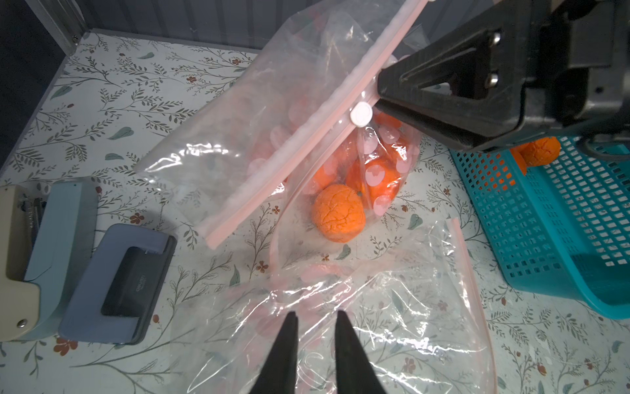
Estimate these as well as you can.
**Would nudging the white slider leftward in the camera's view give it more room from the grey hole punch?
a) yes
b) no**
b

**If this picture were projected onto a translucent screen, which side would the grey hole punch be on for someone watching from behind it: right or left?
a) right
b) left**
a

